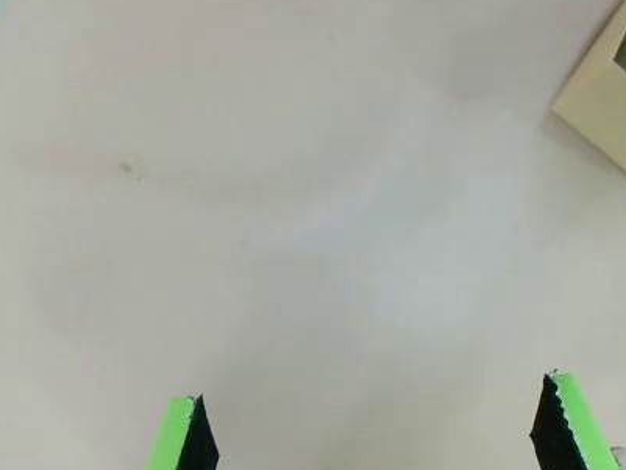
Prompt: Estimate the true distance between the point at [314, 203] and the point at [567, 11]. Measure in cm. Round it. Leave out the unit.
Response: 24

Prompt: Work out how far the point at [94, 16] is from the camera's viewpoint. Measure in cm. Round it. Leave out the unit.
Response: 37

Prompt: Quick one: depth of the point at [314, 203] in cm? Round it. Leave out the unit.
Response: 36

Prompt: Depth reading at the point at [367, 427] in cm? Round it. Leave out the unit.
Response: 34

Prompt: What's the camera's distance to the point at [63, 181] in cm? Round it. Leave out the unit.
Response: 36

